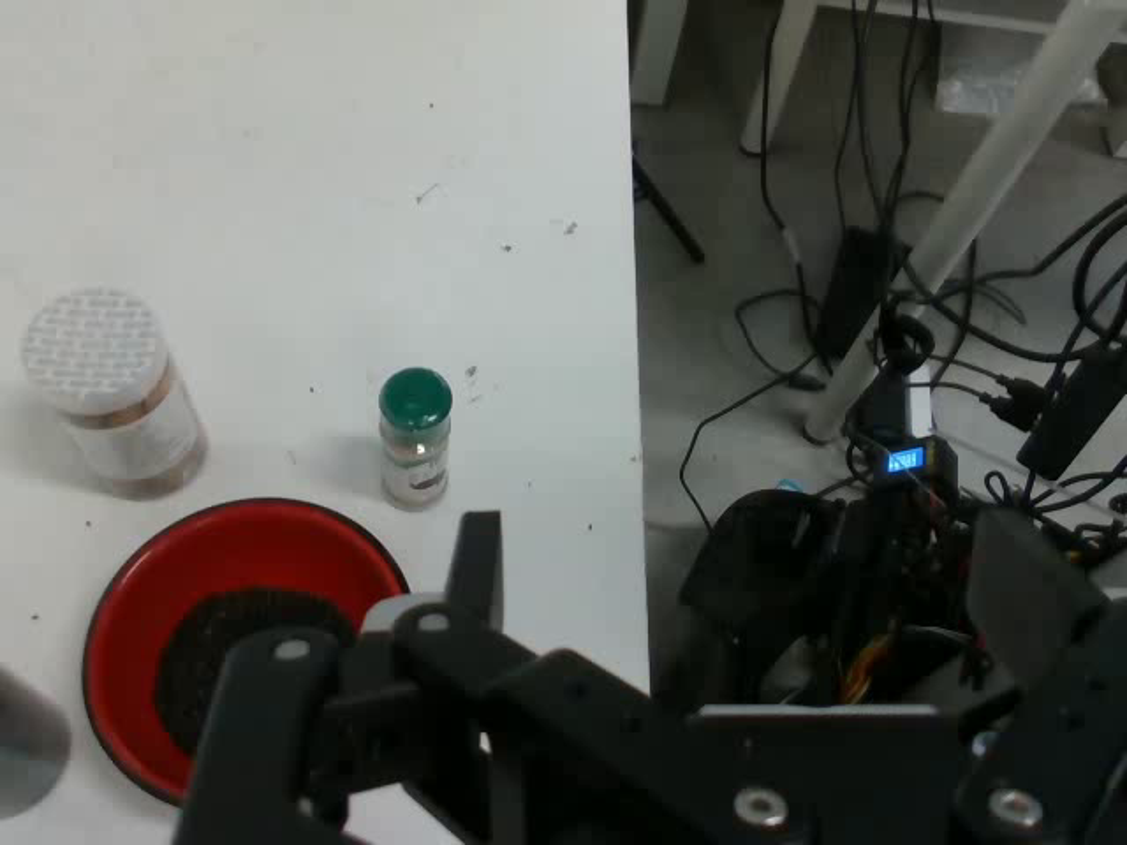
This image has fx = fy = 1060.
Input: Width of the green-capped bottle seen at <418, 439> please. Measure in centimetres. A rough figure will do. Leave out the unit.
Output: 3
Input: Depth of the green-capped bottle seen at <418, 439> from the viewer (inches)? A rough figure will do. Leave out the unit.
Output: 21
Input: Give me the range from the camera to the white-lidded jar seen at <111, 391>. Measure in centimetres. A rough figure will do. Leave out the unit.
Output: 50
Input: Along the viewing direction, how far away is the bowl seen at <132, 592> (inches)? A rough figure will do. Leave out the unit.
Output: 21
